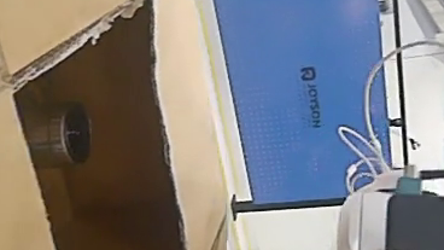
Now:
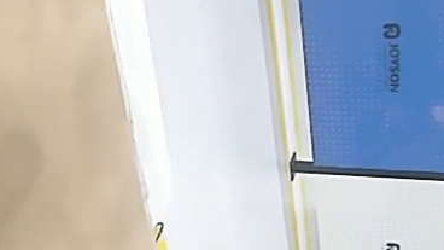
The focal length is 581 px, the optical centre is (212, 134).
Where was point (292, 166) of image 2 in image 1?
[233, 207]
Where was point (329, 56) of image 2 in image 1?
[257, 101]
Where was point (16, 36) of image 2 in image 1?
[168, 6]
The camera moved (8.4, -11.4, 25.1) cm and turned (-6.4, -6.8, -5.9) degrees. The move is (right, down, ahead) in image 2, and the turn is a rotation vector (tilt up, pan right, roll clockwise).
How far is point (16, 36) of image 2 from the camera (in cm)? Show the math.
Same point in image 1: (168, 6)
Lens distortion: small
Without the rotation = (168, 6) rotated by (6.4, 6.8, 5.9) degrees = (254, -64)
Shift in x = 254 - 16 = 238 px
Pixels from centre = 254 - 212 = 42 px
Depth = (focal length × move right - pixels from centre × move ahead) / shift = (581 × 8.4 - 42 × 25.1) / 238 = (4880.4 - 1054.2) / 238 = 3826.2 / 238 = 16.1 cm
